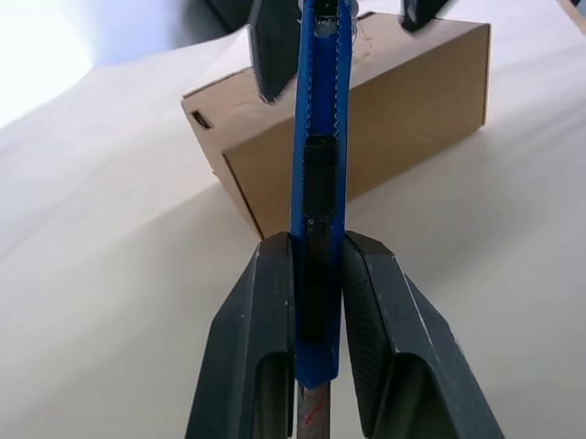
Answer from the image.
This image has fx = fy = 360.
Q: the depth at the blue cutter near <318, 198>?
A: 90 mm.
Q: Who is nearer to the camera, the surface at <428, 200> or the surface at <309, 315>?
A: The surface at <309, 315>.
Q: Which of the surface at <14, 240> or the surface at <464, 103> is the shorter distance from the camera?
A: The surface at <464, 103>.
